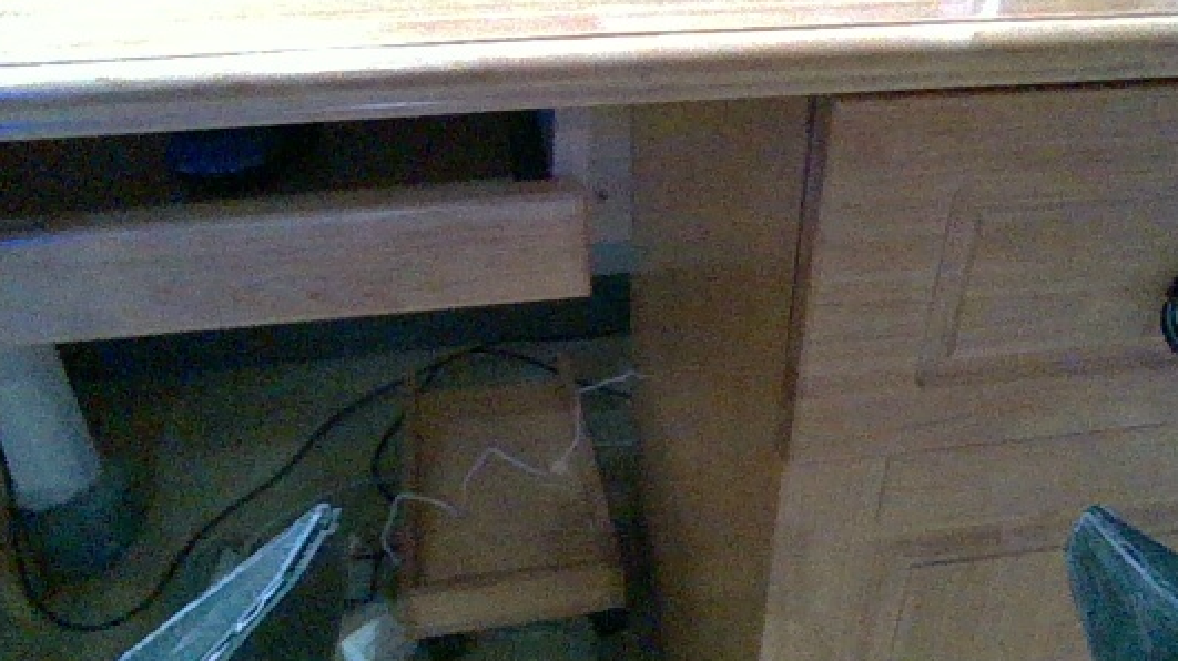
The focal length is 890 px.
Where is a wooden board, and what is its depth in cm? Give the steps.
Location: (526, 553)
Opposite edges: (404, 517), (602, 490)
Size in pixels = sqrt((602 - 404)**2 + (517 - 490)**2) = 200 px
Physical size ~ 24.5 cm
Distance = focal length * physical size / size in pixels = 890 * 24.5 / 200 = 109.0 cm
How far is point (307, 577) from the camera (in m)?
0.088
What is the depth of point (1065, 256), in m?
0.402
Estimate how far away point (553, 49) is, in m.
0.314
